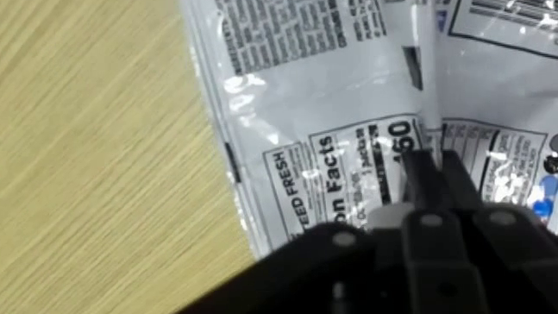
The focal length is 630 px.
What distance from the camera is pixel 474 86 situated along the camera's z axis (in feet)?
0.554

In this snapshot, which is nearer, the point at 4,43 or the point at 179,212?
the point at 4,43

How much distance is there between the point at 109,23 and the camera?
348 mm

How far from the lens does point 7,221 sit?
1.419 feet

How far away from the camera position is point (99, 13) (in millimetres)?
345

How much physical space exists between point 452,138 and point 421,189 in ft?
0.109

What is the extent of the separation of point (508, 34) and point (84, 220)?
0.324 m

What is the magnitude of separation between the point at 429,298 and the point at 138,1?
0.280m

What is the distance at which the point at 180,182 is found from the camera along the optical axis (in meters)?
0.395

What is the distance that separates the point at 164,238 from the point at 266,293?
0.321m

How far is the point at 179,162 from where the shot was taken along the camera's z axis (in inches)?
15.27

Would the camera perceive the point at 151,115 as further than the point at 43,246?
No

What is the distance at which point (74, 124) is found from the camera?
0.384 m

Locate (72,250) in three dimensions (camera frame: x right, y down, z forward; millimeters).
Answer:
(-138, 62, 435)

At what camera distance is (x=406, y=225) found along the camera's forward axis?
0.126 meters

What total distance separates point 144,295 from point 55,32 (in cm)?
18.9

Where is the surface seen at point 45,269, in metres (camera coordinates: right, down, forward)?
(-0.160, 0.077, 0.449)

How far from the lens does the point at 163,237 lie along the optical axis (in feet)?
1.372

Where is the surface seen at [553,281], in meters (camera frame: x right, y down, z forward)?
(0.044, 0.020, 0.099)

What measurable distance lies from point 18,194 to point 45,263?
5.6 cm
